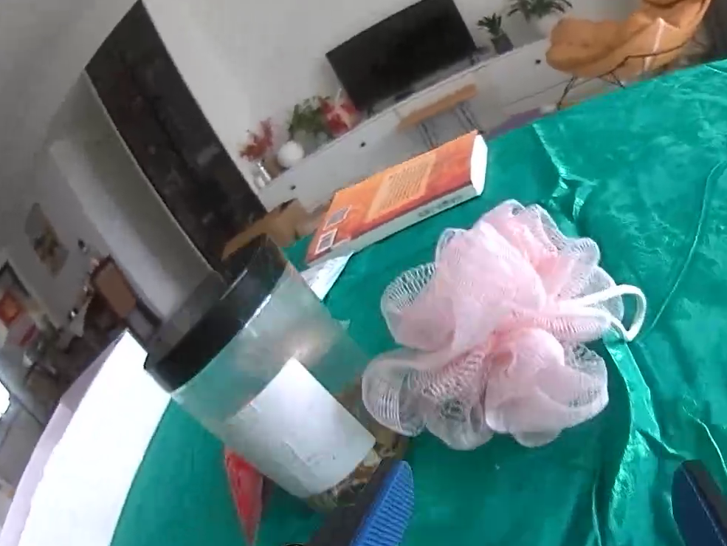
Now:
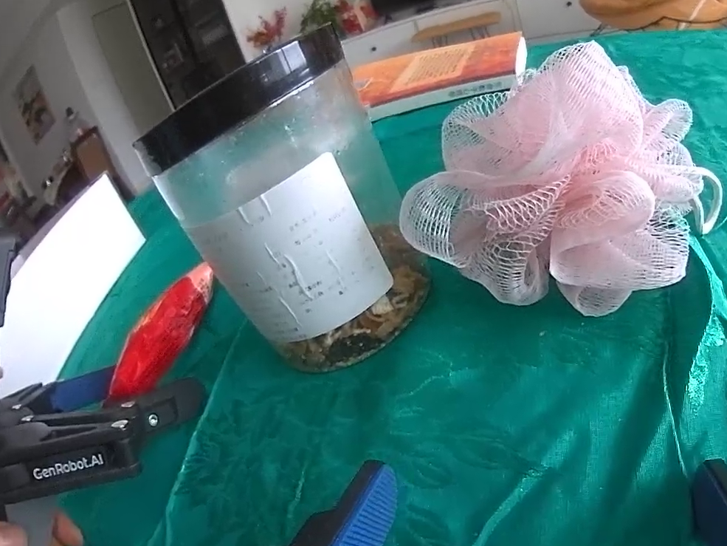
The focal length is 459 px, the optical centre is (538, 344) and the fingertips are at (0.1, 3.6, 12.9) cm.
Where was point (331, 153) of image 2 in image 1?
[296, 357]
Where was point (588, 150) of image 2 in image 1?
[499, 318]
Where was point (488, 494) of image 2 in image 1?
out of view
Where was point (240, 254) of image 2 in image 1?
[251, 444]
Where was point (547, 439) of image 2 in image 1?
out of view
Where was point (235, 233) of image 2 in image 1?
[242, 431]
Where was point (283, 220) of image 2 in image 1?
[273, 416]
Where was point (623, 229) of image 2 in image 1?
[542, 378]
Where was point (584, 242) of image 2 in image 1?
[511, 396]
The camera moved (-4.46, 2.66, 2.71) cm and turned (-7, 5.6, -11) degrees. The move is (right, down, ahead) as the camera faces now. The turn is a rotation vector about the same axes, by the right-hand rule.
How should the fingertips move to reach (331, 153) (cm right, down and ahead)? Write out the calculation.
Match in image 1: (296, 357)
Lens distortion: too large to triangulate
Estimated depth ≈ 12.8 cm
Right of the camera ≈ -6.7 cm
Down from the camera ≈ -6.2 cm
From the fingertips = (right, down, depth) - fingertips = (-6.7, -6.2, 12.8) - (0.1, 3.6, 12.9) = (-6.8, -9.8, -0.1) cm
Between the fingers? no
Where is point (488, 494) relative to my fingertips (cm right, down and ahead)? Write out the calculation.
Match in image 1: out of view, so can't triangulate
Estimated depth ≈ 12.9 cm
Right of the camera ≈ -1.5 cm
Down from the camera ≈ 4.4 cm
From the fingertips = (right, down, depth) - fingertips = (-1.5, 4.4, 12.9) - (0.1, 3.6, 12.9) = (-1.6, 0.8, 0.0) cm
Between the fingers? yes
